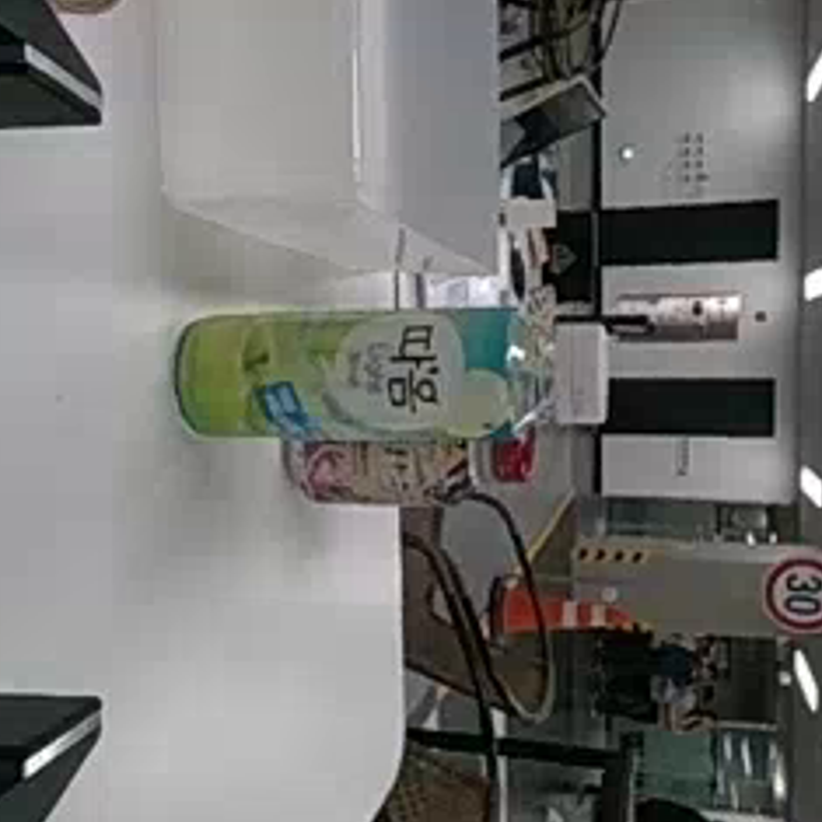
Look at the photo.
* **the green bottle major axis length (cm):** 16.5
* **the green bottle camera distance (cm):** 30.3
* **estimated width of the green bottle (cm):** 5.2
